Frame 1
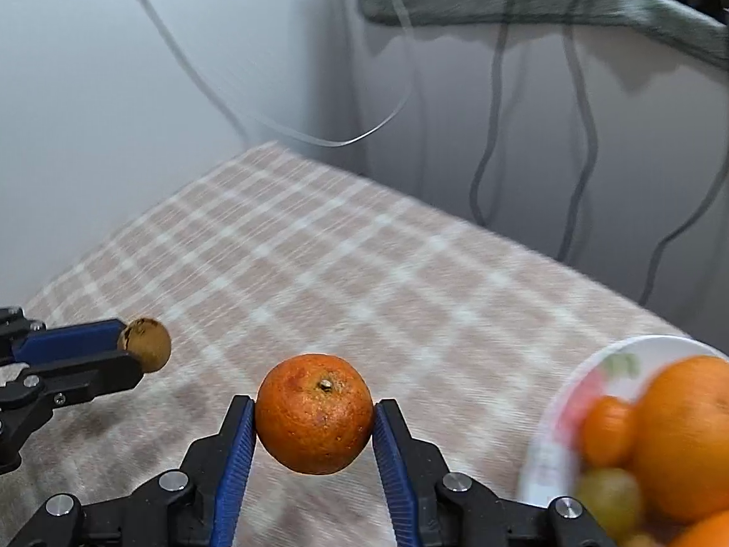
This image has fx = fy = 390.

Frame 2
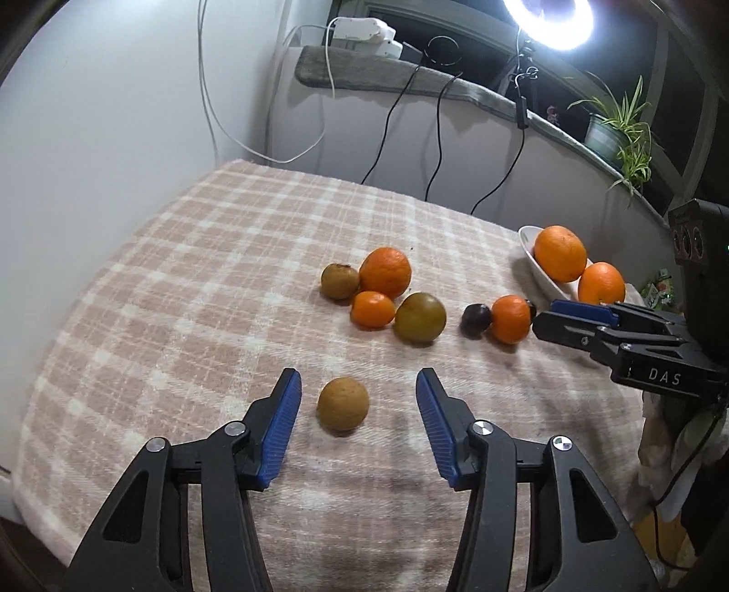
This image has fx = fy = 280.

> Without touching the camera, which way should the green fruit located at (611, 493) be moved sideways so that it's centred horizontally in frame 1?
left
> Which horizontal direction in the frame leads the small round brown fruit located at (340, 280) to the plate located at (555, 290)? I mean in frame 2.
right
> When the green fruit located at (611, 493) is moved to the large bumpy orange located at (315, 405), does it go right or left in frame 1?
left
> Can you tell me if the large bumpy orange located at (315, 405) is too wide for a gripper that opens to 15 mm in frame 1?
Yes
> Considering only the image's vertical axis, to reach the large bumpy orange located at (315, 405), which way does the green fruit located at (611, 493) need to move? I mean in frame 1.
up
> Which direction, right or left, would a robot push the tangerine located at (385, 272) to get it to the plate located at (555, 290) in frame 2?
right
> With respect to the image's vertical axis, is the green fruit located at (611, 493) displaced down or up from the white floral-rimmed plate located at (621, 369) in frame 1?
down
